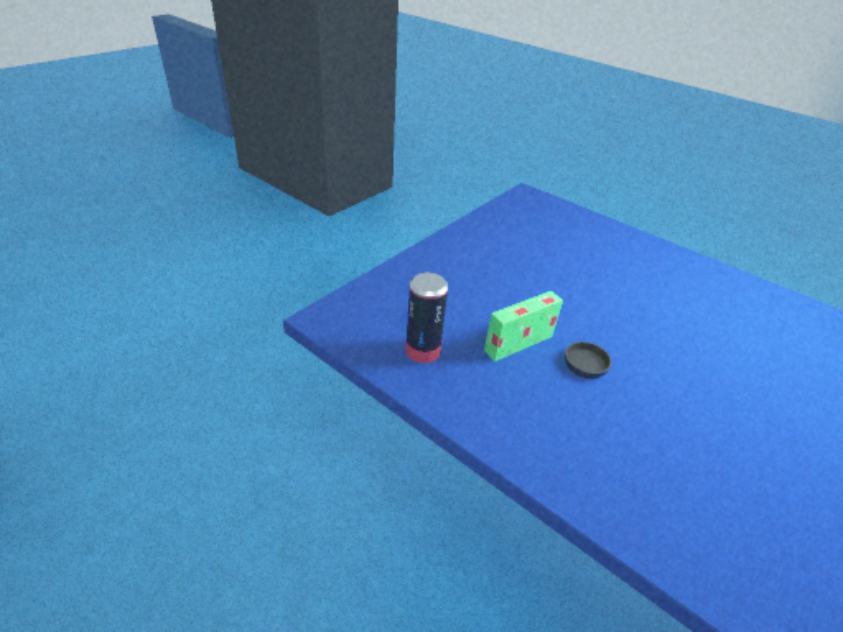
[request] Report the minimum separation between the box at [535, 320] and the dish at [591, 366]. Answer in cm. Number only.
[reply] 3.8
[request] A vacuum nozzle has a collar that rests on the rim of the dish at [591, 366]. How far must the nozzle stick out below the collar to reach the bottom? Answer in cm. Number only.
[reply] 1.2
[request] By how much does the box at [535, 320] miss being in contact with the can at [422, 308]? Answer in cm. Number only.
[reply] 6.9
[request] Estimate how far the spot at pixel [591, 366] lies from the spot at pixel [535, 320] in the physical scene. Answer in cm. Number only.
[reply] 11.1
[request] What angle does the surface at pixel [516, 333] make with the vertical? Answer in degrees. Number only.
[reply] 0
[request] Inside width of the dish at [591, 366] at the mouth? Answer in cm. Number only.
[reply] 6.3
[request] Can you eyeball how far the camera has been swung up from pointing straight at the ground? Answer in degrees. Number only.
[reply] 50
